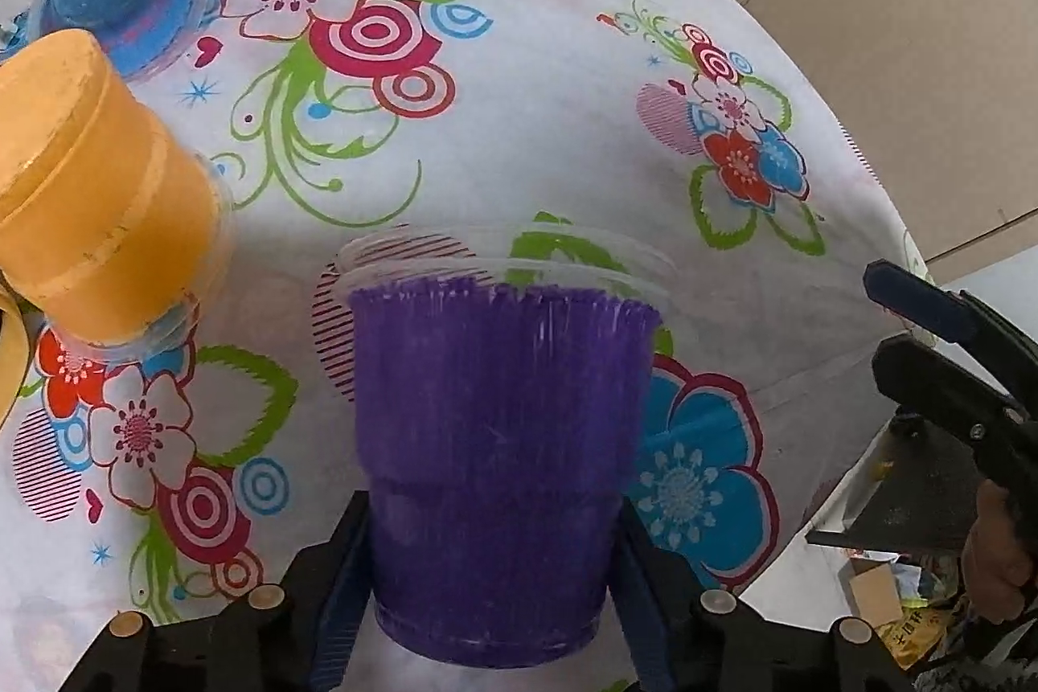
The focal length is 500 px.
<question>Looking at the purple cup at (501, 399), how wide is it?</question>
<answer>Edge to edge, the purple cup at (501, 399) spans 2.1 inches.</answer>
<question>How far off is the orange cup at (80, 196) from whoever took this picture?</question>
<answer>Judging by eye, the orange cup at (80, 196) is 2.9 inches from the camera.</answer>
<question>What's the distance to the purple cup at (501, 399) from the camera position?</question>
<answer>The distance between the camera and the purple cup at (501, 399) comes out to 3.2 inches.</answer>
